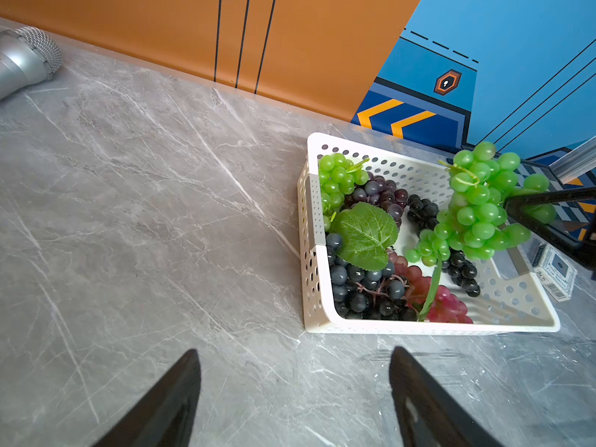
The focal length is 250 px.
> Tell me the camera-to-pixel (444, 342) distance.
31.9 centimeters
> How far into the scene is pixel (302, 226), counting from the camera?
31.2 centimeters
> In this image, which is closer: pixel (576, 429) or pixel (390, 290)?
Pixel (390, 290)
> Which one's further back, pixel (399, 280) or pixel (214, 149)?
Pixel (214, 149)
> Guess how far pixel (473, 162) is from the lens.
25.3 centimeters
